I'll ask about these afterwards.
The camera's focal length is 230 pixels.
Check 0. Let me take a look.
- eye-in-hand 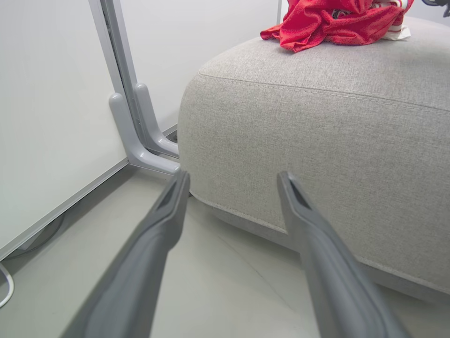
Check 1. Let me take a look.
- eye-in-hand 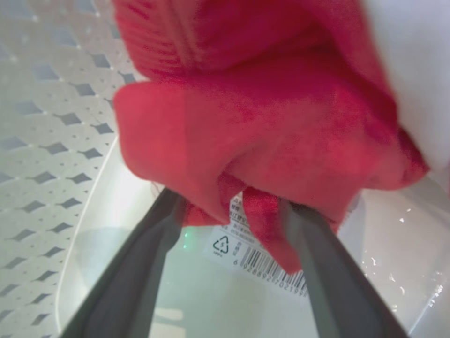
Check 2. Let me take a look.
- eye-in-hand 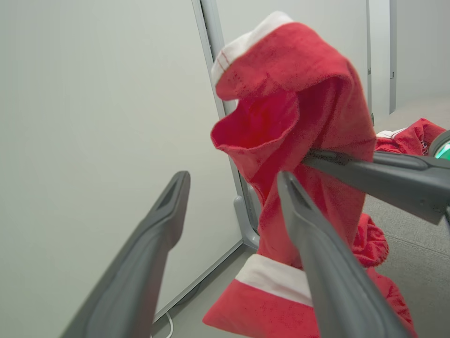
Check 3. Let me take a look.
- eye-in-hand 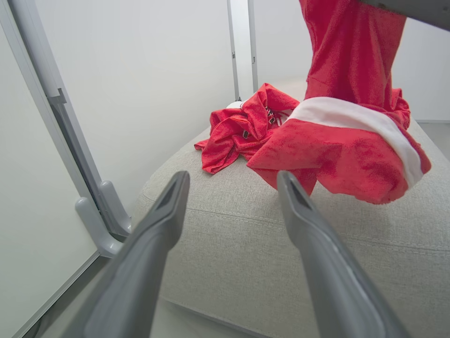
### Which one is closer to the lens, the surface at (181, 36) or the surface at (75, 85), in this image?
It looks like the surface at (75, 85) is nearer.

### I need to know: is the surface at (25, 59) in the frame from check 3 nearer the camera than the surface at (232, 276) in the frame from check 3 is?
no

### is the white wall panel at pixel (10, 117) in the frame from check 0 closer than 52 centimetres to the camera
yes

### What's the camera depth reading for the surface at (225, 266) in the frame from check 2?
Its depth is about 83.9 centimetres.

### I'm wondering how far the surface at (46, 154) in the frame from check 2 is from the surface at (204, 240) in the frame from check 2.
Straight line: 46.1 centimetres.

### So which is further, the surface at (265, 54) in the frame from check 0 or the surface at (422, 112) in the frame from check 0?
The surface at (265, 54) in the frame from check 0, I'd say.

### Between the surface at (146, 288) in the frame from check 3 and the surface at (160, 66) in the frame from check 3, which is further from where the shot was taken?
I'd go with the surface at (160, 66) in the frame from check 3.

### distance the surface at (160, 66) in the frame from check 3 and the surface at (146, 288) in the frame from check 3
About 89.0 centimetres.

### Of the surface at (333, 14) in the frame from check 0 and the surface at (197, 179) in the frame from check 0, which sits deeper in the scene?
the surface at (197, 179) in the frame from check 0

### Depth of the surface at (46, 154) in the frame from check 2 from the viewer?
Looks like 43.8 centimetres.

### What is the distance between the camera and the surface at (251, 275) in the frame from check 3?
About 31.9 centimetres.

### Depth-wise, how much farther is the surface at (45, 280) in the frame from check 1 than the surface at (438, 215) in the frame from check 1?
By about 2.1 centimetres.

